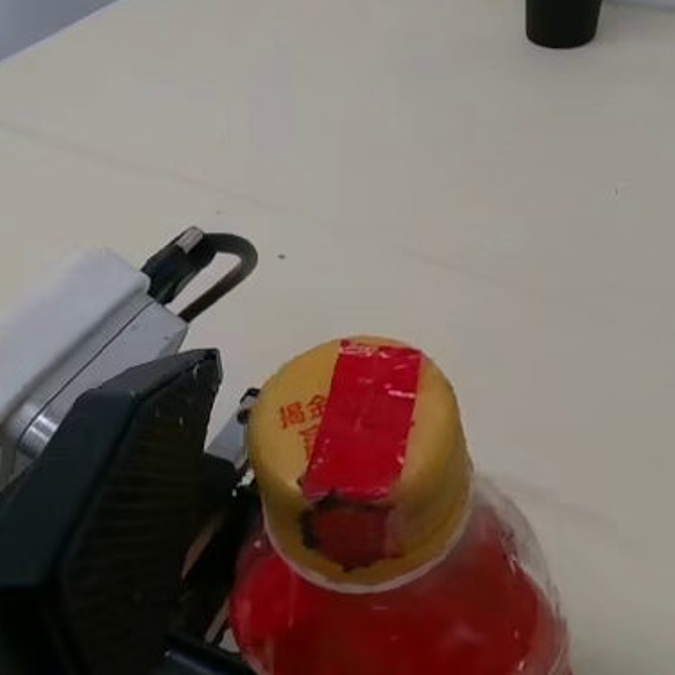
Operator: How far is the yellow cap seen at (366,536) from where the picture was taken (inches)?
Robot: ~3.6in
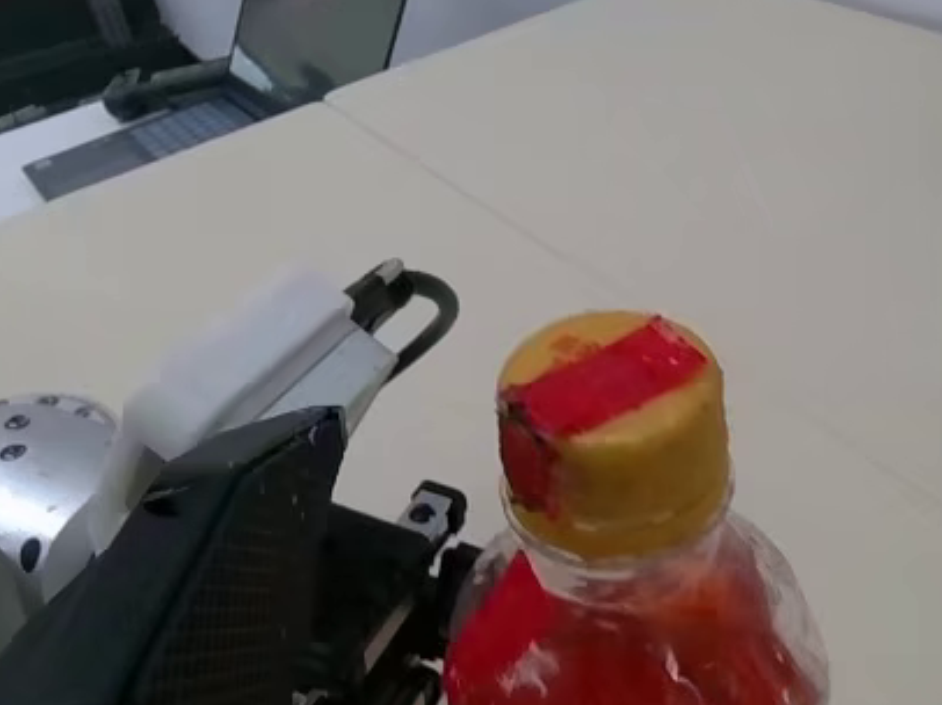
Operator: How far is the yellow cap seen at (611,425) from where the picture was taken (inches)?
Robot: ~4.2in
